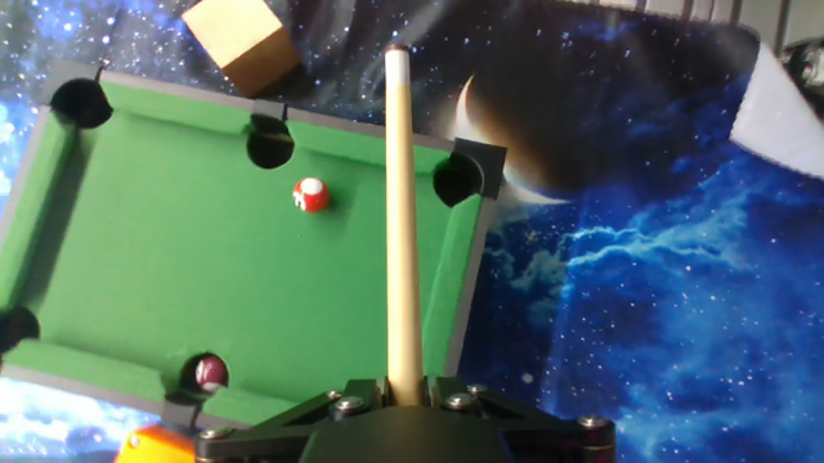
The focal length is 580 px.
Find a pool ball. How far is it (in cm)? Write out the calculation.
Location: (310, 193)
Edges: (292, 194), (328, 194)
Span in pixels = 328 − 292 = 36 px
True span ≈ 2.5 cm
Distance = focal length × true span ÷ span in pixels = 580 × 2.5 ÷ 36 = 40.3 cm
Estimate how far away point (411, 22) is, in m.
0.50
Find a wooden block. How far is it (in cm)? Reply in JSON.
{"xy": [236, 26], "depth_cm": 44.6}
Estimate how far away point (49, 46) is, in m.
0.51
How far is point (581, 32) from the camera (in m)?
0.49
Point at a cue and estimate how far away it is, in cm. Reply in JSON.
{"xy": [404, 358], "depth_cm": 16.3}
